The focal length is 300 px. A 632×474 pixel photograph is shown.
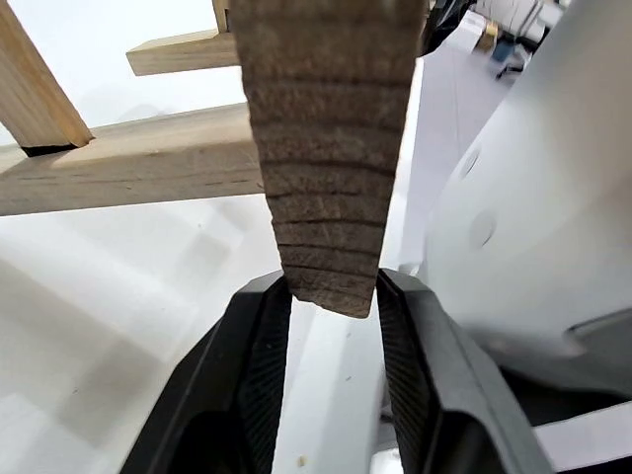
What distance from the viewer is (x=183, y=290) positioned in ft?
0.657

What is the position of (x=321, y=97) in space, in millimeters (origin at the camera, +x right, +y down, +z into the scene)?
(-1, -30, 56)

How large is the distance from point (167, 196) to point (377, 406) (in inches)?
7.14

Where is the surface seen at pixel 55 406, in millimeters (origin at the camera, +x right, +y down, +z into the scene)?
(-131, 73, 144)

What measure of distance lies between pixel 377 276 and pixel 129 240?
0.622 feet

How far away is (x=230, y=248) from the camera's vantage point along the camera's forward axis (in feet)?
0.764

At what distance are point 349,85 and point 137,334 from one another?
0.602 ft

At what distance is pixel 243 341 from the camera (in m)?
0.064

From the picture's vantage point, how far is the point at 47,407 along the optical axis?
0.469ft

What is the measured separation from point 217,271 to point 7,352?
11.4cm

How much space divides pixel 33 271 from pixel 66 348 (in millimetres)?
55

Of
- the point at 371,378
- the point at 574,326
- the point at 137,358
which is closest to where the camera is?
the point at 574,326

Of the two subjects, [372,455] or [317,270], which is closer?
[317,270]

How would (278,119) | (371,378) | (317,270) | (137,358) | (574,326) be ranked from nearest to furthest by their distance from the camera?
(278,119) < (317,270) < (574,326) < (137,358) < (371,378)

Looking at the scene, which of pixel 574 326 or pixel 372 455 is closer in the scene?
pixel 574 326

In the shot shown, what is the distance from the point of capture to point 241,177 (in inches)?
3.89

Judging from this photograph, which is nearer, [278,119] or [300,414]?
[278,119]

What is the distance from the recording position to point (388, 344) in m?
0.082

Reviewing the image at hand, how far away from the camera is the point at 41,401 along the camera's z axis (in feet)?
0.470

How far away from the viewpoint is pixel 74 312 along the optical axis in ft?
0.559

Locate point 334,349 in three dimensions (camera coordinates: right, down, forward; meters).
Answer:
(0.006, 0.067, 0.215)

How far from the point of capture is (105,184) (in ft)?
0.356

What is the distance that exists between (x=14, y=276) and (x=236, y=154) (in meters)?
0.174
